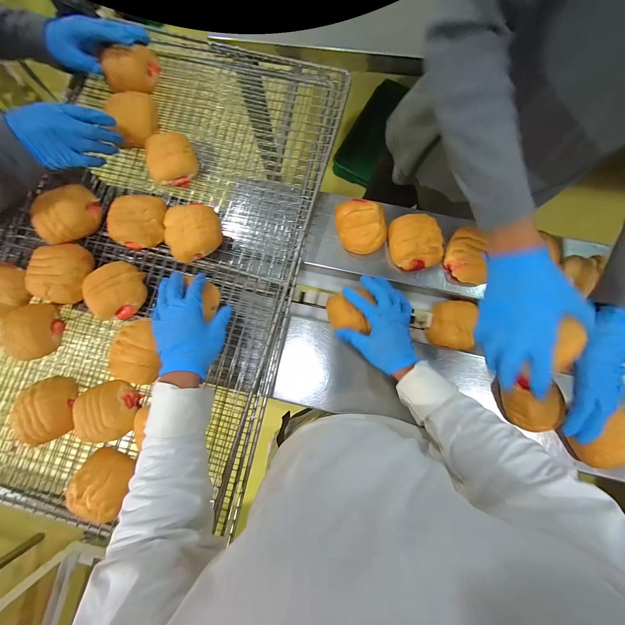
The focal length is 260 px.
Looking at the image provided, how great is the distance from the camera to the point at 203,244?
44.4cm

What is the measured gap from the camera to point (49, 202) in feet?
1.420

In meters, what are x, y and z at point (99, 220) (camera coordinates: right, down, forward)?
(-0.388, -0.167, 0.480)

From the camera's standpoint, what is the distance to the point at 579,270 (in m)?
0.455

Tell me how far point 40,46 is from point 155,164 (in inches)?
11.73

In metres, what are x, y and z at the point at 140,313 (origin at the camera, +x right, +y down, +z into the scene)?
(-0.315, 0.003, 0.481)

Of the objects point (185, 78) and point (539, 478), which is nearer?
point (539, 478)

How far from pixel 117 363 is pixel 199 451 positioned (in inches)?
7.73

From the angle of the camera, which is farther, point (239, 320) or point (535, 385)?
point (239, 320)

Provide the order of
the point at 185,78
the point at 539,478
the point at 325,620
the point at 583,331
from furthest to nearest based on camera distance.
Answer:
the point at 185,78 > the point at 583,331 > the point at 539,478 > the point at 325,620

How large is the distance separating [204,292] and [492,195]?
1.392ft

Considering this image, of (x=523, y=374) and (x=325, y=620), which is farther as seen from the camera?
(x=523, y=374)

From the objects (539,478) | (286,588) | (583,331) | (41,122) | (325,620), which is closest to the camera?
(325,620)

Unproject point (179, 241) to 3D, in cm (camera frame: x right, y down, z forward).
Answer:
(-22.1, -11.8, 43.6)

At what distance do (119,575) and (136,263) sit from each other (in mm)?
434

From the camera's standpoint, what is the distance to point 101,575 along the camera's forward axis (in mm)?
249

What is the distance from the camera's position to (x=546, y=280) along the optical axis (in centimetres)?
31.1

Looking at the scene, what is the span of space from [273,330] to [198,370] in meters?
0.137

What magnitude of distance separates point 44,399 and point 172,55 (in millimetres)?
677

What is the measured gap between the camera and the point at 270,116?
1.729 feet

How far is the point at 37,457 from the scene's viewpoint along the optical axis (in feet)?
1.496

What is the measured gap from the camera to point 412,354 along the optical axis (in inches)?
16.97

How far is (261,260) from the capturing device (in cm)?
47.6
